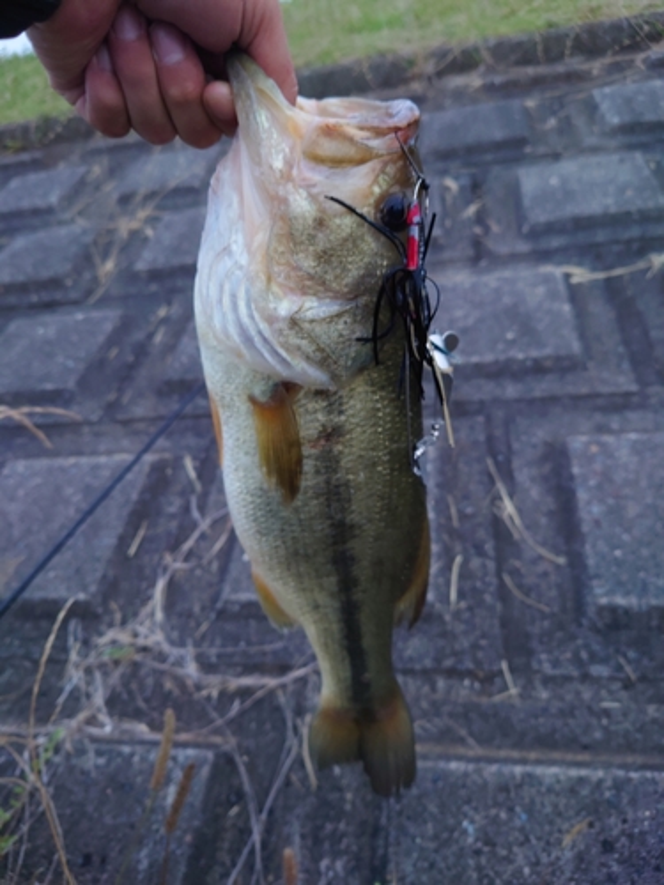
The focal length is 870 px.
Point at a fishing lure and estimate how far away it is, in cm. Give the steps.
Position in the image: (413, 298)
Opposite edges: (395, 135), (420, 475)
Size in the image = √((420 − 395)² + (475 − 135)²) = 341 px
True size ≈ 15.0 cm
Distance = focal length × true size ÷ size in the image = 870 × 15.0 ÷ 341 = 38.3 cm
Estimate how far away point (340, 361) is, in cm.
39.5
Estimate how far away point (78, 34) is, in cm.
38.5
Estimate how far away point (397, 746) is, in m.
0.460
